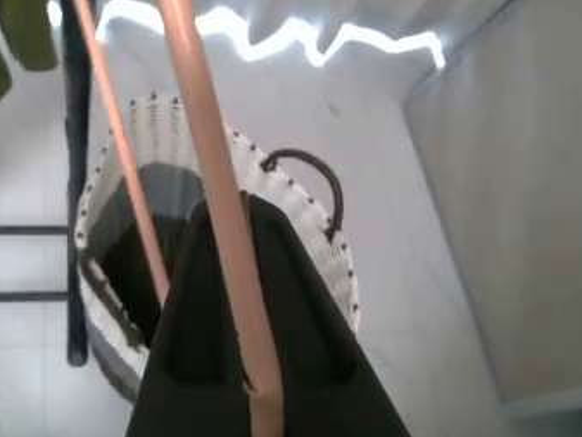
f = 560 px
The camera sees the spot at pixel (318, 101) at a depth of 157 centimeters.
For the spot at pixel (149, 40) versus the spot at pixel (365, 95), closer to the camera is the spot at pixel (149, 40).
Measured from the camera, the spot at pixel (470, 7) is 162 centimeters away.
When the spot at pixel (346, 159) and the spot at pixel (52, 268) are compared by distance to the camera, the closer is the spot at pixel (52, 268).
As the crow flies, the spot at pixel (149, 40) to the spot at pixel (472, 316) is 105 centimeters.
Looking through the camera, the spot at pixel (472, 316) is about 143 centimeters away.
